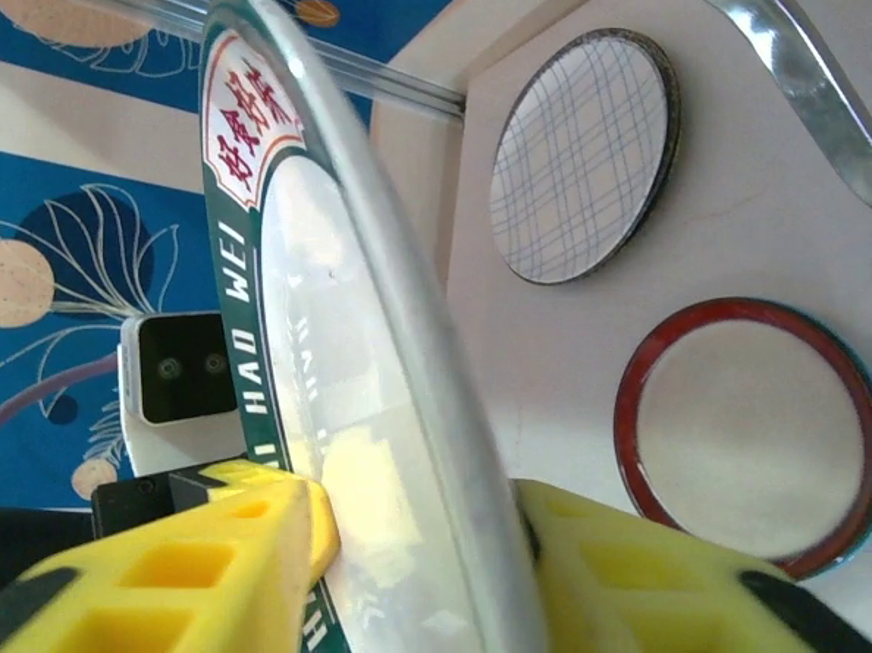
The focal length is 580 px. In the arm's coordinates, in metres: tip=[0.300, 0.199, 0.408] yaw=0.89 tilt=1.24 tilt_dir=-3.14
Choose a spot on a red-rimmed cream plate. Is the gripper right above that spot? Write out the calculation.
Red-rimmed cream plate: at (743, 410)
Where the gripper would land: right of the image
Gap right in the image ≈ -0.178 m
Gap up in the image ≈ 0.074 m
Image right, in the arm's axes = (cos(yaw), sin(yaw)) = (cos(0.89), sin(0.89)) = (0.629, 0.777)
Image up, in the arm's axes = (-sin(yaw), cos(yaw)) = (-0.777, 0.629)
Move = gap right × image right + gap up × image up = -0.178 × (0.629, 0.777) + 0.074 × (-0.777, 0.629) = (-0.169, -0.092) m
Target = tip + move = (0.300, 0.199) + (-0.169, -0.092) = (0.131, 0.107) m
Length of the move = √((-0.169)² + (-0.092)²) = 0.192 m
Lined up (within 0.02 m)? 0.192 ≥ 0.02, so no
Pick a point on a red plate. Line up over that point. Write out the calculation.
Red plate: at (837, 546)
Where the gripper would land: right of the image
Gap right in the image ≈ -0.127 m
Gap up in the image ≈ -0.019 m
Image right, in the arm's axes = (cos(yaw), sin(yaw)) = (cos(0.89), sin(0.89)) = (0.629, 0.777)
Image up, in the arm's axes = (-sin(yaw), cos(yaw)) = (-0.777, 0.629)
Move = gap right × image right + gap up × image up = -0.127 × (0.629, 0.777) + (-0.019) × (-0.777, 0.629) = (-0.065, -0.111) m
Target = tip + move = (0.300, 0.199) + (-0.065, -0.111) = (0.235, 0.088) m
Length of the move = √((-0.065)² + (-0.111)²) = 0.129 m
Lined up before moving (within 0.02 m)? 0.129 ≥ 0.02, so no
